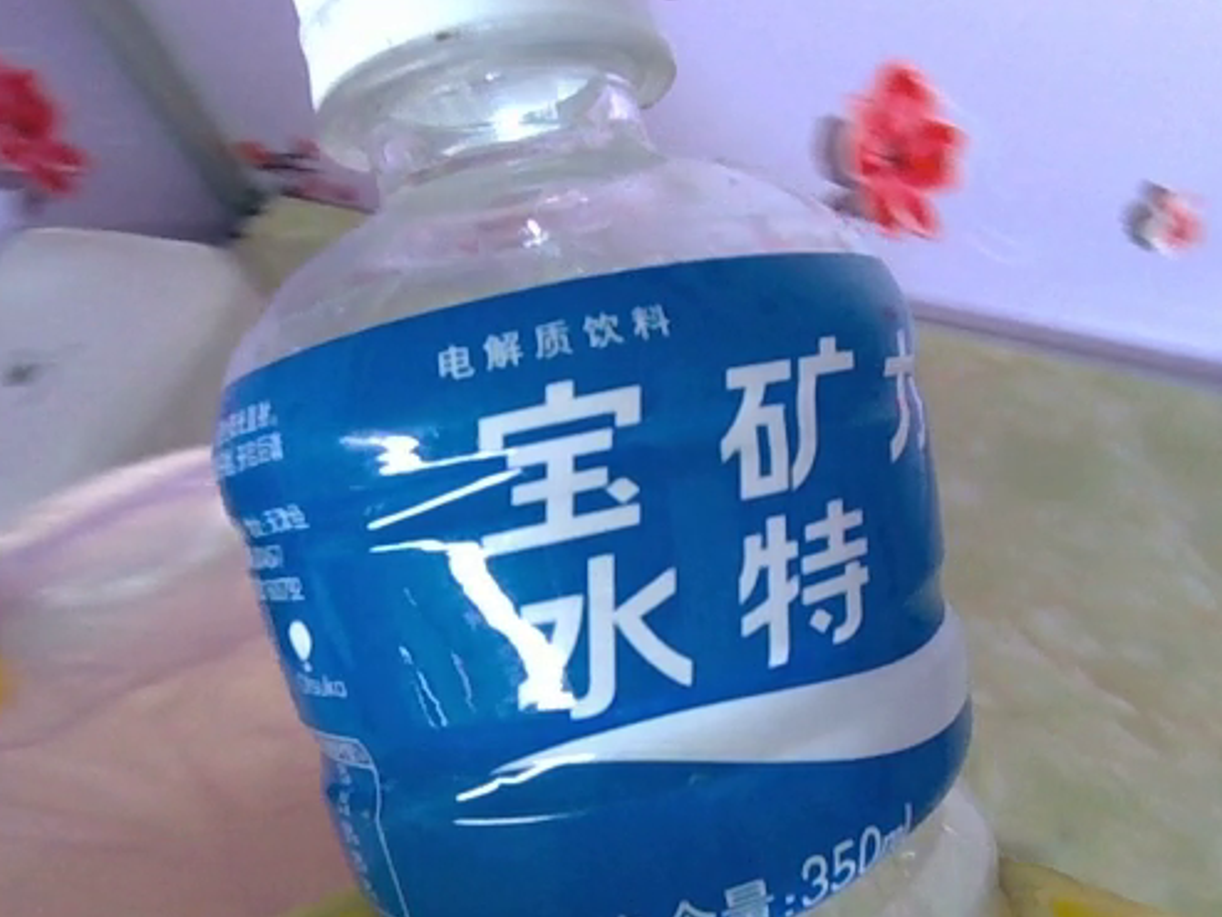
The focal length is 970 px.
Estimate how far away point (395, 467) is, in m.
0.060
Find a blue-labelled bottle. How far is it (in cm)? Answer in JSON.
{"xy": [573, 444], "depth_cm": 6.0}
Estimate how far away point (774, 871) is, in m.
0.066
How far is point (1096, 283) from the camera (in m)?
0.588
